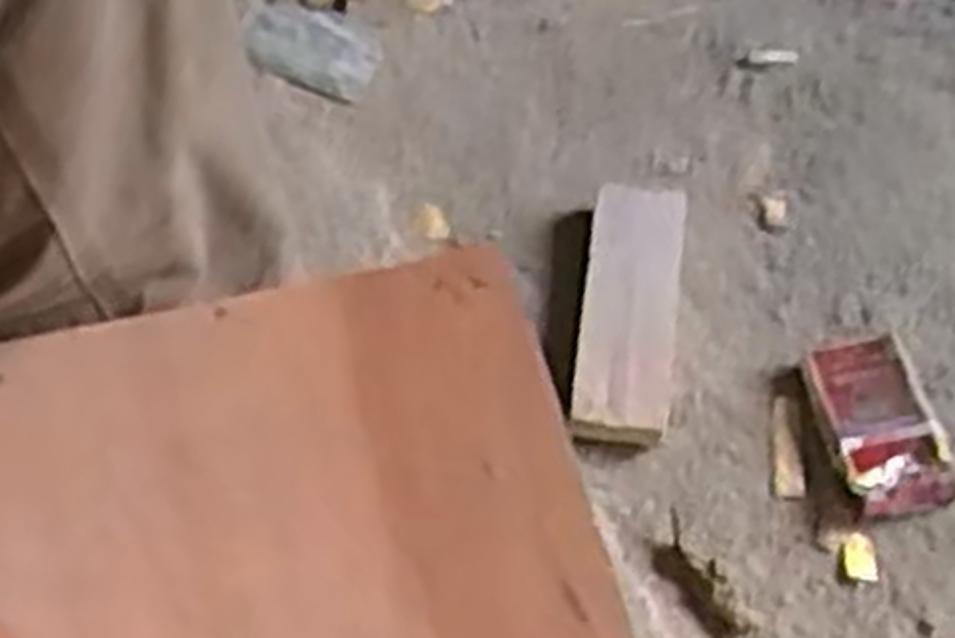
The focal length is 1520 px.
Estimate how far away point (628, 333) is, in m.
0.797
